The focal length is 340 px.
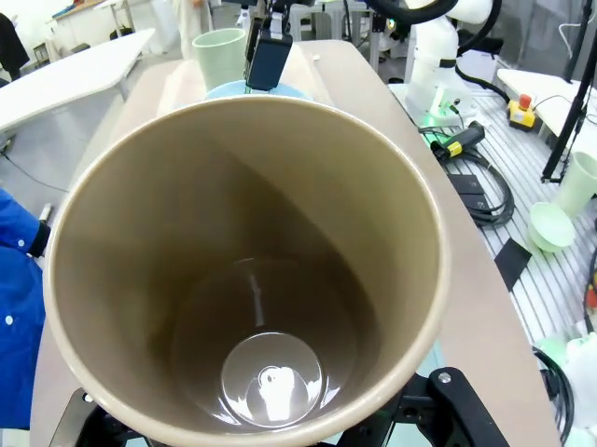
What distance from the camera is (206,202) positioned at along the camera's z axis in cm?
13.0

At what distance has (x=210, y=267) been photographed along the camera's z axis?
0.148 metres

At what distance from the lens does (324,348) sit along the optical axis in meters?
0.151

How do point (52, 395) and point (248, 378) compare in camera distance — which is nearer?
point (248, 378)

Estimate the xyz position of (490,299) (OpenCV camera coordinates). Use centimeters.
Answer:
(23.6, 8.1, 35.0)

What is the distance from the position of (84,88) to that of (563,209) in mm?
1336

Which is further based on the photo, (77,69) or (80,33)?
(80,33)

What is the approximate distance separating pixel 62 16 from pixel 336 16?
3.145 metres

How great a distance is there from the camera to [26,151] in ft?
7.487

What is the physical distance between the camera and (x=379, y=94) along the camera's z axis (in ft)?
2.127

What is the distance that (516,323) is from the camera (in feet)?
1.069

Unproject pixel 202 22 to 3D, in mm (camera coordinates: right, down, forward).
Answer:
(-661, -1564, 2146)

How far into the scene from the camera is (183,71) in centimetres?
74.4

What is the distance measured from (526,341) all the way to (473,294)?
0.089 m

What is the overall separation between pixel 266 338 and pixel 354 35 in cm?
278.7

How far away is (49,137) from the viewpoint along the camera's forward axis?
2377mm

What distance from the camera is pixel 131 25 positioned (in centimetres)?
297.4

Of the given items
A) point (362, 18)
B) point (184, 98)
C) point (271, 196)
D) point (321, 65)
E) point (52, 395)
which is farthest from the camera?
point (362, 18)

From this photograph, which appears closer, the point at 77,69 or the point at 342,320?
the point at 342,320

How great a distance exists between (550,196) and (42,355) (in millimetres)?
1018

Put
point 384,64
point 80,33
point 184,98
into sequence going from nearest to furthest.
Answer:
point 184,98, point 384,64, point 80,33

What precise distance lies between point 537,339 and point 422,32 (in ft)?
2.388

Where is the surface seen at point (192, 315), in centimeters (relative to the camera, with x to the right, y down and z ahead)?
(-4.4, 3.8, 14.5)
